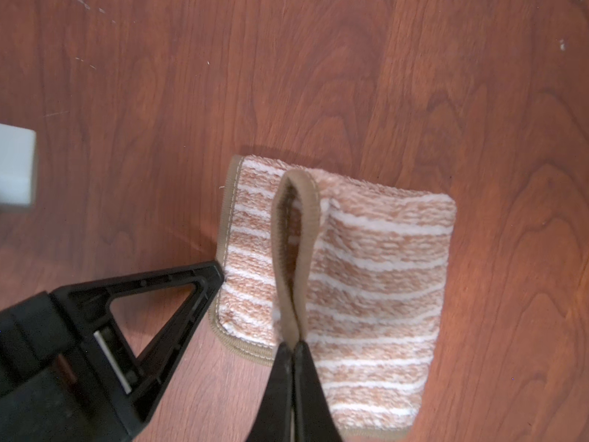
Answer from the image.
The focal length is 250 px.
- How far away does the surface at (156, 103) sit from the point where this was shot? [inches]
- Estimated at 6.9 in.
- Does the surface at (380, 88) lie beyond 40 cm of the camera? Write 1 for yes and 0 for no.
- 0
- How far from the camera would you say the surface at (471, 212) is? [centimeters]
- Estimated at 15.5 cm.
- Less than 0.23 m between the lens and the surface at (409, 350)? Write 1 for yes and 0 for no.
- 1
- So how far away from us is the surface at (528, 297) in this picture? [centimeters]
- 15.4 cm.
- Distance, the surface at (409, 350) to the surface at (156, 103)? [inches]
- roughly 8.8 in
